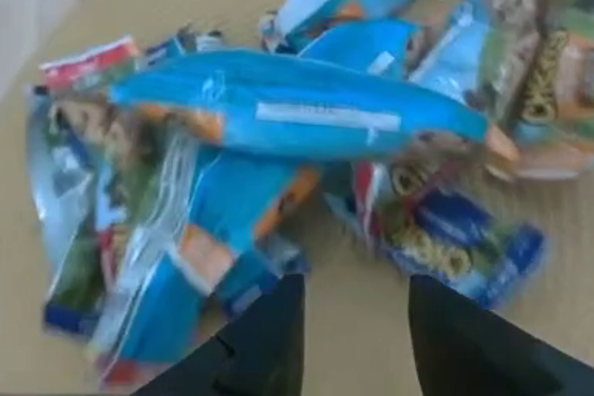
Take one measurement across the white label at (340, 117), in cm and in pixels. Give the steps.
Physical size: about 4.4 cm
Edge pixels: (256, 110), (399, 122)
Size in pixels = sqrt((399 - 256)^2 + (122 - 110)^2) = 144 px
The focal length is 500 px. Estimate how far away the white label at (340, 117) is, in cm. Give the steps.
Depth = focal length * physical size / size in pixels = 500 * 4.4 / 144 = 15.3 cm
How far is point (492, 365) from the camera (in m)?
0.068
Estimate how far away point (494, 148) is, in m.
0.162
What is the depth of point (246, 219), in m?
0.163
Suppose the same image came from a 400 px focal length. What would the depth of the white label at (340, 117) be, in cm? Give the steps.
Depth = focal length * physical size / size in pixels = 400 * 4.4 / 144 = 12.2 cm
